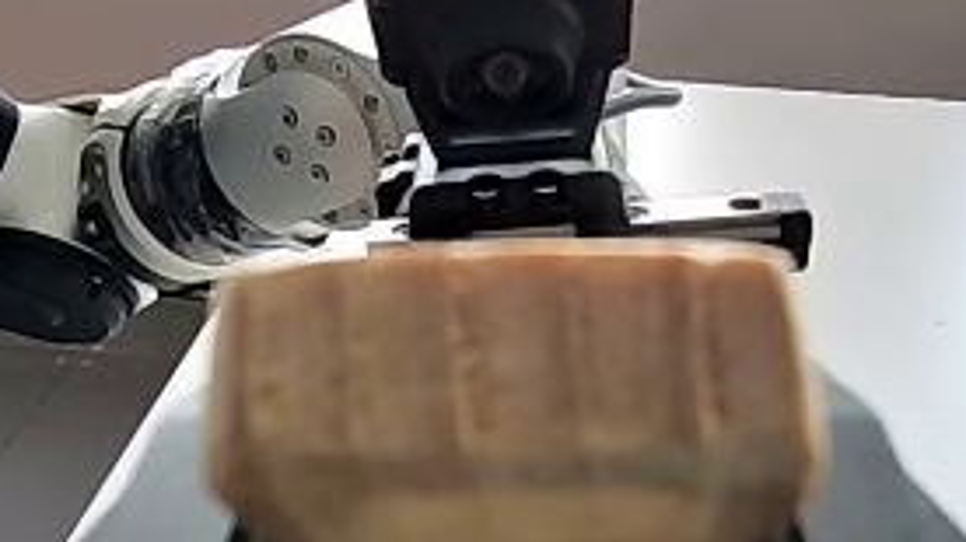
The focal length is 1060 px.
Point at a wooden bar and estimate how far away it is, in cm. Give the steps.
Position in the image: (516, 435)
Edge pixels: (211, 473), (813, 473)
Size in pixels = 813 - 211 = 602 px
Actual size ~ 3.6 cm
Depth = focal length * actual size / size in pixels = 1060 * 3.6 / 602 = 6.3 cm
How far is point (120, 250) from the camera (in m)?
0.389
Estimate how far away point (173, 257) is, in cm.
38.6
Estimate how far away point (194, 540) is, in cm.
7.1
